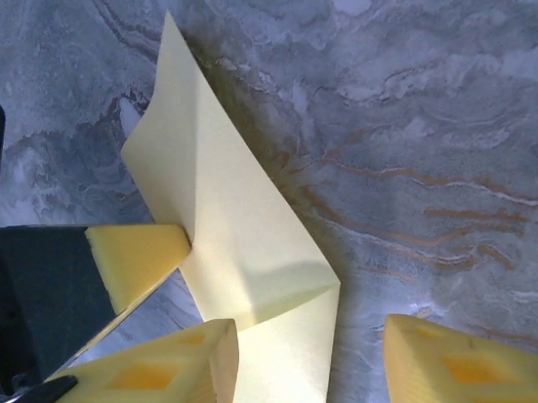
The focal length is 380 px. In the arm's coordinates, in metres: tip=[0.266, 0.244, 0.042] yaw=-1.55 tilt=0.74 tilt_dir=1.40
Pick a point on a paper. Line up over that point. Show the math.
Paper: pixel (257, 270)
Spot straight below the gripper: (371, 288)
Gap right in the image ~ -0.044 m
Gap up in the image ~ -0.007 m (as if seen from straight overhead; perspective puts the point's pixel above the landing spot)
Image right, in the arm's axes = (cos(yaw), sin(yaw)) = (cos(-1.55), sin(-1.55)) = (0.021, -1.000)
Image up, in the arm's axes = (-sin(yaw), cos(yaw)) = (1.000, 0.021)
Move = gap right * image right + gap up * image up = -0.044 * (0.021, -1.000) + (-0.007) * (1.000, 0.021) = (-0.008, 0.044) m
Target = tip + move = (0.266, 0.244) + (-0.008, 0.044) = (0.258, 0.288) m
Length of the move = sqrt((-0.008)**2 + 0.044**2) = 0.045 m
Lined up before the move (within 0.02 m)? 0.045 >= 0.02, so no
